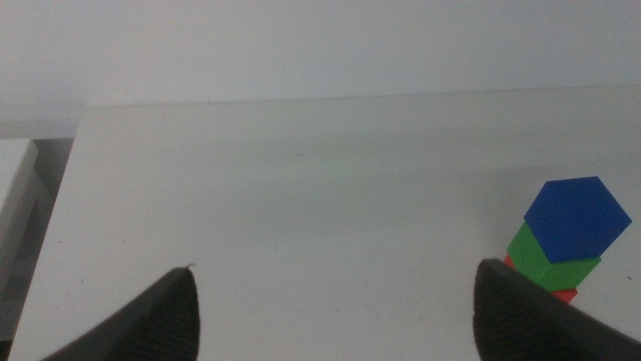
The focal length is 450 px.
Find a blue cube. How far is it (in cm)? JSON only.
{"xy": [579, 217], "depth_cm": 35.9}
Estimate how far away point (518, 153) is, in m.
0.630
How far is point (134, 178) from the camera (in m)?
0.560
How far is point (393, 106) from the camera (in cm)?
68.1
